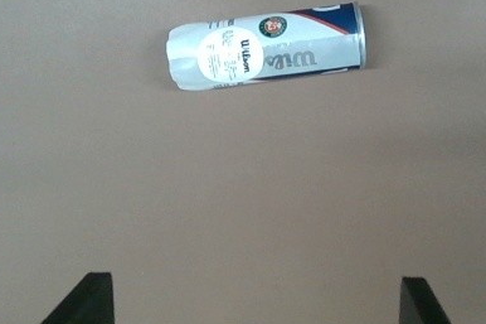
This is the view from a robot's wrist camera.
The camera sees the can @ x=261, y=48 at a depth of 51.5 cm.
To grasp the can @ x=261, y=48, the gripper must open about 7.1 cm.
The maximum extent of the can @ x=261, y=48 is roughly 20.9 cm.
